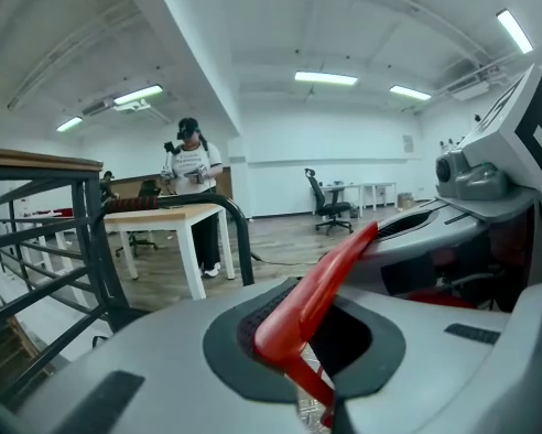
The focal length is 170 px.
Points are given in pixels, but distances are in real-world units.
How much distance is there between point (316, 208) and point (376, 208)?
2588 millimetres

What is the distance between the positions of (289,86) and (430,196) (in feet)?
18.277

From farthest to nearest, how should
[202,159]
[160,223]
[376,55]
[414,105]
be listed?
1. [414,105]
2. [376,55]
3. [202,159]
4. [160,223]

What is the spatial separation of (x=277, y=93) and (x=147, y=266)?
432.9 cm

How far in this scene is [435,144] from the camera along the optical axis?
335.5 cm

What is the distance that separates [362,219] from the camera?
10.823 ft

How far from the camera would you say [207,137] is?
4.052m

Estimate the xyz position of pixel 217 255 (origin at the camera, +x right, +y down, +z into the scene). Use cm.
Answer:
(-57.0, 40.9, 177.3)

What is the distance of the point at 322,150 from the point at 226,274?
12.627ft

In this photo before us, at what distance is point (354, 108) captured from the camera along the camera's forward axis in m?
3.808

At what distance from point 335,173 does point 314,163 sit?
66.8cm

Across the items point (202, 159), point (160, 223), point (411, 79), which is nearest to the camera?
point (160, 223)

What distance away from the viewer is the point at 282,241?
2548 mm

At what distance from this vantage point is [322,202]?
283.5cm

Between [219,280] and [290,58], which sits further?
[290,58]

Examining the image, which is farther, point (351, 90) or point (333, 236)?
point (351, 90)

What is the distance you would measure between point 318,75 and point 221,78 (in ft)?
5.771

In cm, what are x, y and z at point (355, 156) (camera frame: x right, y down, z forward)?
(237.4, -168.1, 414.5)

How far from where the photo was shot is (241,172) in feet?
13.605

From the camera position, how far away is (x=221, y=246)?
263.5 cm

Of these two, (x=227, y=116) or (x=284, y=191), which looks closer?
(x=227, y=116)

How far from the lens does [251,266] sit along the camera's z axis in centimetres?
41.6

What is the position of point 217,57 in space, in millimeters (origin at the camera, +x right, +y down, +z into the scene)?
(-841, -2195, 1720)
